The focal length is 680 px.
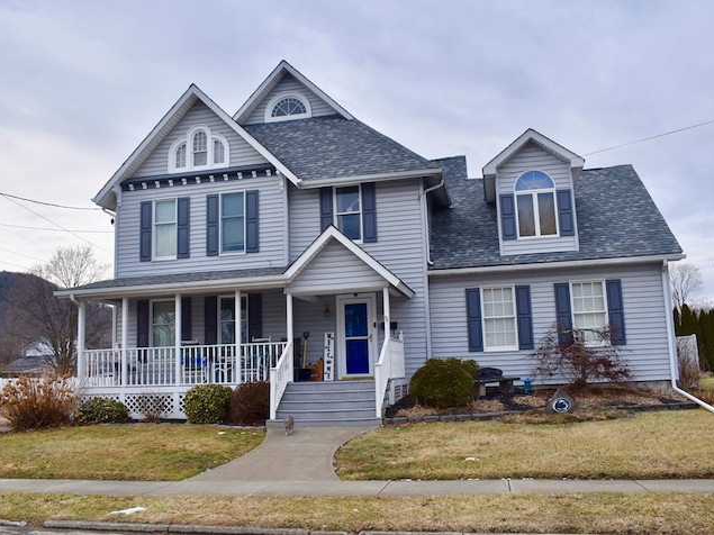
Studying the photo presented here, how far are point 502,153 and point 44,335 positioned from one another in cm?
4299

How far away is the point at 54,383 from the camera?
16147 mm

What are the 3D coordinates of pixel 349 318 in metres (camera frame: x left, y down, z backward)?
(0.21, 1.38, -18.22)

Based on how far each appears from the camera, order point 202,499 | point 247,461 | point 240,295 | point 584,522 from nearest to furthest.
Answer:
point 584,522, point 202,499, point 247,461, point 240,295

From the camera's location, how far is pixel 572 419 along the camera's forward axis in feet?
43.3

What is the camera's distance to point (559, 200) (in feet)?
59.9

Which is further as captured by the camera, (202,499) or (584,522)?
(202,499)

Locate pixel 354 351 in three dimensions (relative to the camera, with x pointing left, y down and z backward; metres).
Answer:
(0.06, 2.23, -18.05)

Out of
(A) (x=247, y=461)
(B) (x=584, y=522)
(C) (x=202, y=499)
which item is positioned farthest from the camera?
(A) (x=247, y=461)

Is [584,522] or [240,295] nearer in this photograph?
[584,522]

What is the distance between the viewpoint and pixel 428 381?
48.4ft

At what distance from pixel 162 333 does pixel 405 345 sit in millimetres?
6905

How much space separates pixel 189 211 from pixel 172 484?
10.4 metres

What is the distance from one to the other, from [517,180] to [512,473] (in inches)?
428

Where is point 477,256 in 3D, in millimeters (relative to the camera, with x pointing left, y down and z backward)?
(-3258, -290, -18341)

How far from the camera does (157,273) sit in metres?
19.1

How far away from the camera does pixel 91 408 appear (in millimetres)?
16693

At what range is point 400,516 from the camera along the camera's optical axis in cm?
744

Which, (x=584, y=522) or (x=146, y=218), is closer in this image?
(x=584, y=522)

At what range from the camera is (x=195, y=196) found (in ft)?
62.8

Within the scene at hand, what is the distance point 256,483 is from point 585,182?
49.2 ft

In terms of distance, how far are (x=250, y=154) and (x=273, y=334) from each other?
5040mm

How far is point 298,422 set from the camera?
14517 mm
